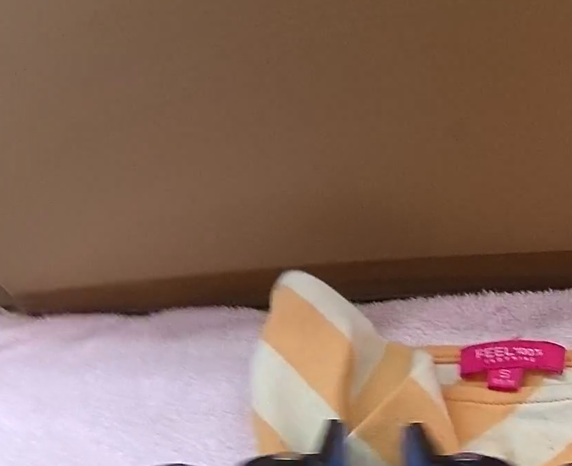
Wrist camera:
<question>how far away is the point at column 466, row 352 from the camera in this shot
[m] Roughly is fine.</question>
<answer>0.17 meters</answer>
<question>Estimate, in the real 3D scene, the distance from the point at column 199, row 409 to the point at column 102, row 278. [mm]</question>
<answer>98 millimeters</answer>
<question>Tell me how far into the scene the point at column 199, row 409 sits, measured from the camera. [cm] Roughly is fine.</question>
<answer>21 centimeters</answer>
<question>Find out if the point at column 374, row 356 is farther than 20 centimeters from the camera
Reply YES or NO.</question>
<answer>NO</answer>
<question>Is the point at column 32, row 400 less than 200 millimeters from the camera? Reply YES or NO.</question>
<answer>NO</answer>
